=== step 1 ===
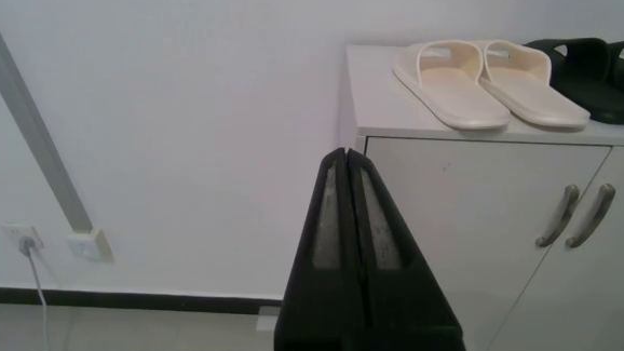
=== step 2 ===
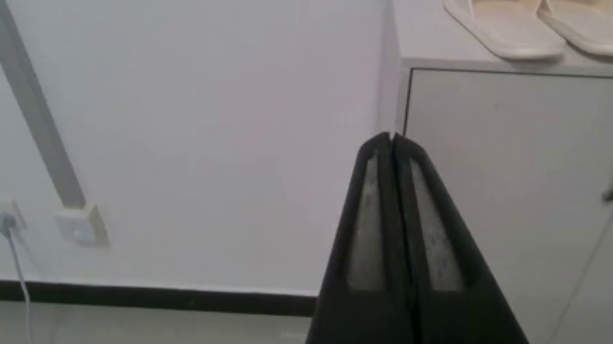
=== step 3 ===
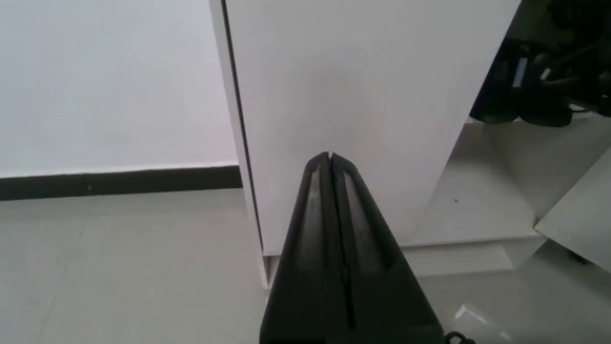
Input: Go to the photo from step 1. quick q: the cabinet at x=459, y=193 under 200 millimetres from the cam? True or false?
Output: false
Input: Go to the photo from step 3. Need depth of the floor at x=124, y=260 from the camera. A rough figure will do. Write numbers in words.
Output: five hundred ninety-five millimetres
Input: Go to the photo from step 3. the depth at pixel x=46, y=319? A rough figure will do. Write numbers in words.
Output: five hundred thirty-four millimetres
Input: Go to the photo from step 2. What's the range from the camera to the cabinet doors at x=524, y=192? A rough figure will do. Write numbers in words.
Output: four hundred twenty-four millimetres
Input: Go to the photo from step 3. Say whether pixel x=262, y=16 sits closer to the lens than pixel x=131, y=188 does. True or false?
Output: true
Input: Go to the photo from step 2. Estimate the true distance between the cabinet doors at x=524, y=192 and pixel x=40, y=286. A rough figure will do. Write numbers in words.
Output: nine hundred nineteen millimetres
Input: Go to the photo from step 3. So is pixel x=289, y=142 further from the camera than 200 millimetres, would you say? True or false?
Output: true
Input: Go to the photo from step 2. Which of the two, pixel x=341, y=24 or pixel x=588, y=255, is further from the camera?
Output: pixel x=341, y=24
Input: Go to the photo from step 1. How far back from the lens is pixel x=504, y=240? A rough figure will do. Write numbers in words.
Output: three hundred seventy-eight millimetres
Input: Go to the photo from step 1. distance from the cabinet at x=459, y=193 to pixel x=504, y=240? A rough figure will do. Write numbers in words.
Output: ninety-six millimetres
